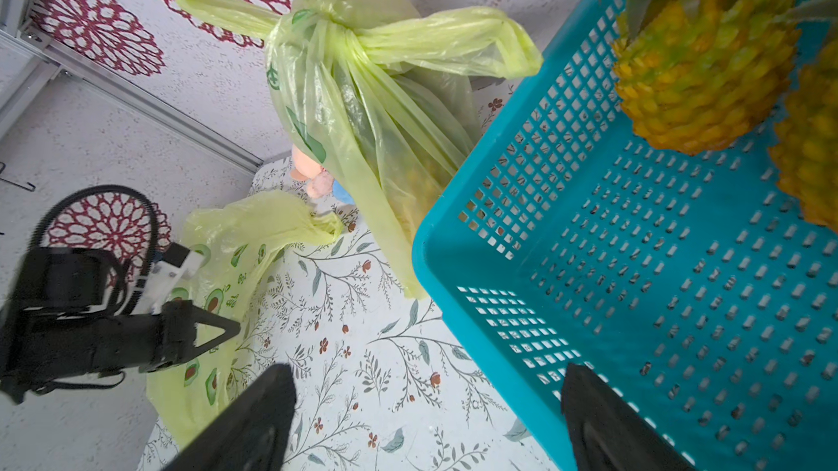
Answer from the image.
The pineapple located at (706, 46) — how far ahead of the fingertips along the approach axis?
1. 30.5 centimetres
2. 66.3 centimetres
3. 14.0 centimetres
4. 143.9 centimetres
3. 14.0 centimetres

vertical gripper-frame offset to the pineapple located at (706, 46)?
1. down 7.5 centimetres
2. up 7.5 centimetres
2. up 7.5 centimetres

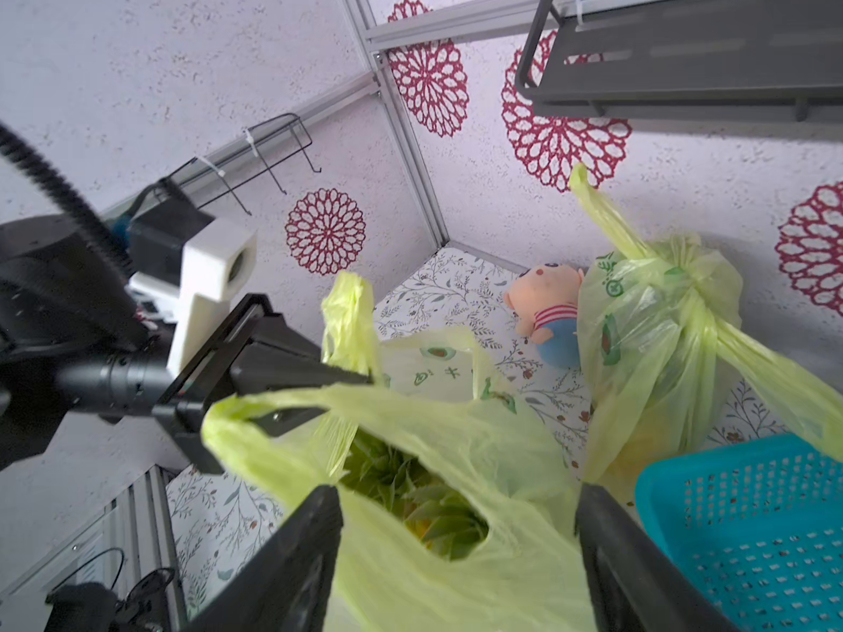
The plastic bag located at (659, 294) — how far ahead of the fingertips along the approach axis?
1. 10.7 centimetres
2. 22.6 centimetres
2. 22.6 centimetres

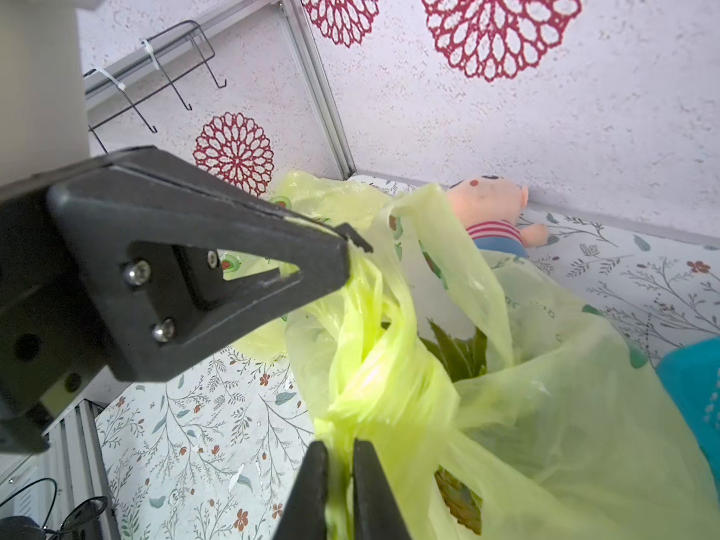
The teal basket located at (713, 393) — how far ahead of the fingertips along the approach axis?
1. 6.1 centimetres
2. 11.9 centimetres
3. 3.2 centimetres
4. 1.6 centimetres
2. 11.9 centimetres

